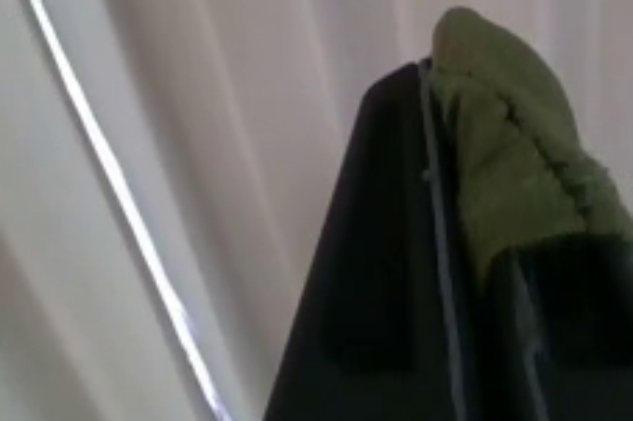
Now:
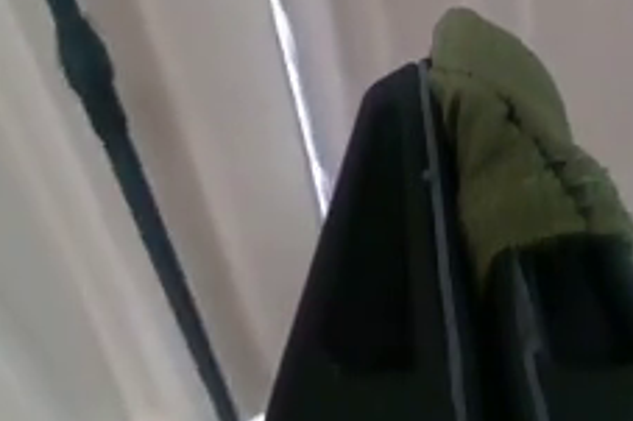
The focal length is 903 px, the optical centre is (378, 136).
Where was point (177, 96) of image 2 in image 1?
out of view
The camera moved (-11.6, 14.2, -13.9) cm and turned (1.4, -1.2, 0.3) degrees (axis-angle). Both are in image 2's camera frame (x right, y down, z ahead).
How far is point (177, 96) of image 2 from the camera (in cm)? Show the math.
In image 1: out of view, so can't triangulate
Depth ≈ 95.3 cm
